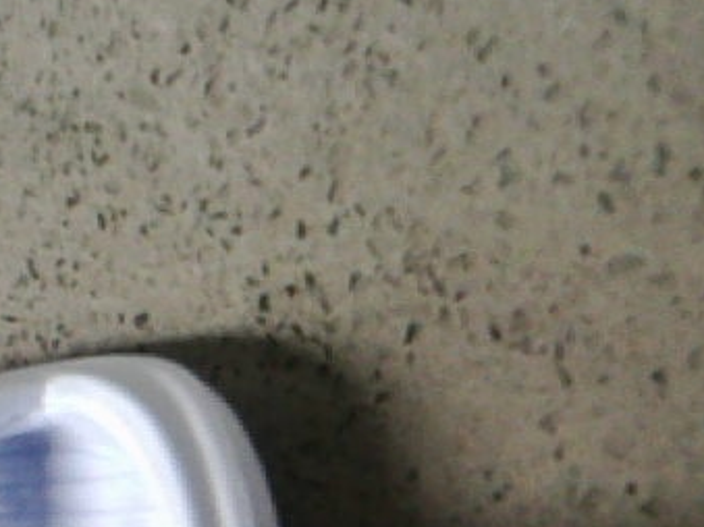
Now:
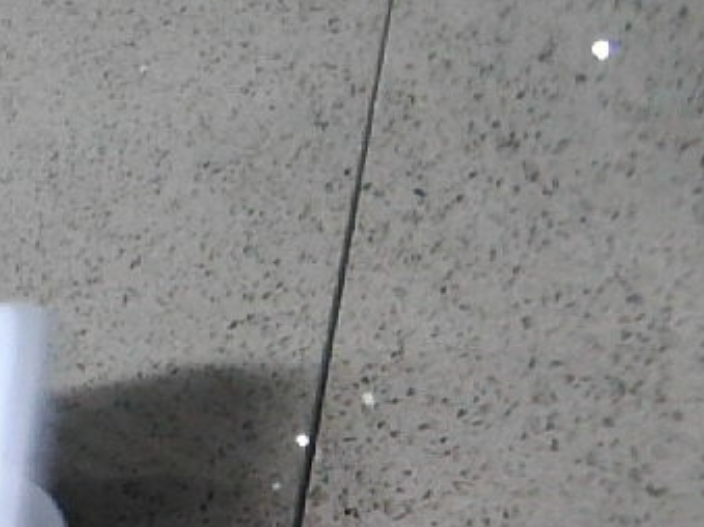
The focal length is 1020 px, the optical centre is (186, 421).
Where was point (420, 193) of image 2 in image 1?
out of view
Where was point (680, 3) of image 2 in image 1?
out of view
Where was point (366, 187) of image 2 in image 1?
out of view
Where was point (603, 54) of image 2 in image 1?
out of view
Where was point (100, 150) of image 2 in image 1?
out of view
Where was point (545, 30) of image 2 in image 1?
out of view
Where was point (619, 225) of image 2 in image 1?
out of view
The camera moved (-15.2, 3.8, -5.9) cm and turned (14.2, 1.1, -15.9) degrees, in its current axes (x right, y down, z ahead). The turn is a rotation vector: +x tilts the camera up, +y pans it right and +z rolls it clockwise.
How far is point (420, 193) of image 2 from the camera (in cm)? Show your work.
In image 1: out of view, so can't triangulate
Estimated depth ≈ 29.1 cm
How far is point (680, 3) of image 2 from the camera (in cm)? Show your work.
In image 1: out of view, so can't triangulate
Estimated depth ≈ 27.2 cm
